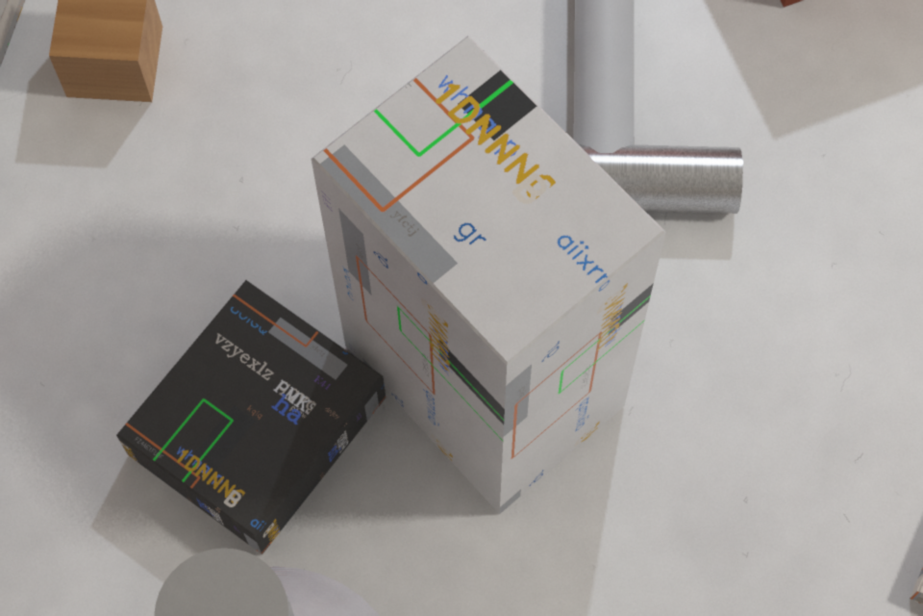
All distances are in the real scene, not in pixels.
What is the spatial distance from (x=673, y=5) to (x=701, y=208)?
10.3 centimetres

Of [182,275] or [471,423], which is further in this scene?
[182,275]

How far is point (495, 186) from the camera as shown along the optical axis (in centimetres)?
59.9

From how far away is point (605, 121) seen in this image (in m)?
0.775

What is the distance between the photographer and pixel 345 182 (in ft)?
1.968

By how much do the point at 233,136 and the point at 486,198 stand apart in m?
0.232

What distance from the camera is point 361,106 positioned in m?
0.806

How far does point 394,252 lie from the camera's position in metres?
0.597

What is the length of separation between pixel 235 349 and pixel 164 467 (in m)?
0.053

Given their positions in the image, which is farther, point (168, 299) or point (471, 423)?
point (168, 299)

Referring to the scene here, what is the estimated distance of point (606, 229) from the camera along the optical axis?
0.594 m

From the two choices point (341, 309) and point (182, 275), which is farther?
point (182, 275)

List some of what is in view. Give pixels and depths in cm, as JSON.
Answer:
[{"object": "box", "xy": [253, 416], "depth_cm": 72.8}]

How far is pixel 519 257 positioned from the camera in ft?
1.937

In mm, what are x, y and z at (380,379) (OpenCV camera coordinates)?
(-31, 28, 734)

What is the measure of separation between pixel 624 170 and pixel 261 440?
18.1cm

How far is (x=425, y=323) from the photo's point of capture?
24.73 inches

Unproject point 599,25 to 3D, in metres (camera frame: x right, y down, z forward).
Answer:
(0.057, -0.117, 0.791)
